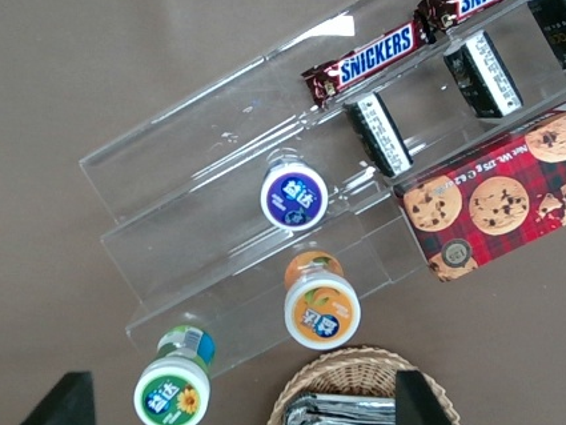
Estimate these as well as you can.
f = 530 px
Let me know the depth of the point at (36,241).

59.6 cm

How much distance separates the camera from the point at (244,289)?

55.5 cm

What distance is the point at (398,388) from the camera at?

13.3 cm

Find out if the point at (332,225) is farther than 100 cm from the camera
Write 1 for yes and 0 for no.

0

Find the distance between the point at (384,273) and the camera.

47.2 cm

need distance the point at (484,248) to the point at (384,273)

9.3 cm

